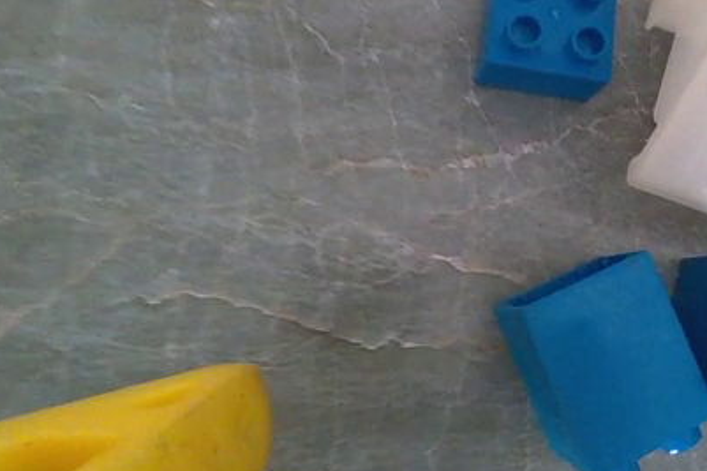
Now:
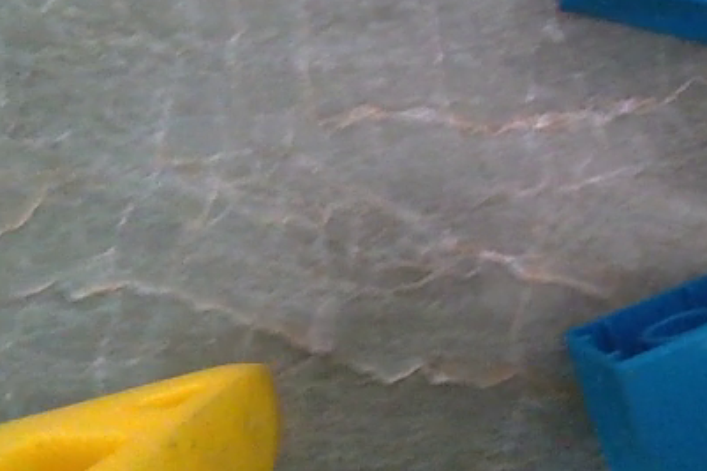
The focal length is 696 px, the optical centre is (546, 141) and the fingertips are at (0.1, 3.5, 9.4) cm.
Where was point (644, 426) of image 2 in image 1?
[544, 352]
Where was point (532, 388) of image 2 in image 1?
[473, 347]
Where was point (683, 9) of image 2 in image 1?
[558, 80]
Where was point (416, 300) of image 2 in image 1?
[388, 291]
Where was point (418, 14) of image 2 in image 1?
[378, 94]
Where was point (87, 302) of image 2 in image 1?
[159, 306]
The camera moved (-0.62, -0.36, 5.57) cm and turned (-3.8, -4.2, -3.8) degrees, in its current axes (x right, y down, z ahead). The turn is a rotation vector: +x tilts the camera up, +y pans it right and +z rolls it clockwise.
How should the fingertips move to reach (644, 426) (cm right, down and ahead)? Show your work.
Match in image 1: (544, 352)
Lens distortion: small
Without the rotation = (544, 352) rotated by (3.8, 4.2, 3.8) degrees = (582, 304)
Parallax in y = 304 - 426 = -122 px
Pixels from centre = 304 - 141 = 163 px
Depth = (focal length * move down - pixels from centre * move ahead) / parallax = (696 * (-0.36) - 163 * 5.57) / (-122) = (-250.56 - 907.91) / (-122) = -1158.47 / (-122) = 9.5 cm
Right of the camera = (x - centre x) * depth / focal length = (644 - 546) * 9.5 / 696 = 1.3 cm
Down from the camera = (y - centre y) * depth / focal length = (426 - 141) * 9.5 / 696 = 3.9 cm
Offset = (right, down, depth) - fingertips = (1.3, 3.9, 9.5) - (0.1, 3.5, 9.4) = (1.2, 0.4, 0.1) cm
Would the fingertips close on that exact spot? yes
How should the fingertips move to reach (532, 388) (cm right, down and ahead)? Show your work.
Match in image 1: (473, 347)
Lens distortion: small
Without the rotation = (473, 347) rotated by (3.8, 4.2, 3.8) degrees = (513, 293)
Parallax in y = 293 - 388 = -95 px
Pixels from centre = 293 - 141 = 152 px
Depth = (focal length * move down - pixels from centre * move ahead) / parallax = (696 * (-0.36) - 152 * 5.57) / (-95) = (-250.56 - 846.64) / (-95) = -1097.2 / (-95) = 11.5 cm
Right of the camera = (x - centre x) * depth / focal length = (532 - 546) * 11.5 / 696 = -0.2 cm
Down from the camera = (y - centre y) * depth / focal length = (388 - 141) * 11.5 / 696 = 4.1 cm
Offset = (right, down, depth) - fingertips = (-0.2, 4.1, 11.5) - (0.1, 3.5, 9.4) = (-0.3, 0.6, 2.1) cm
Would the fingertips close on that exact spot? no
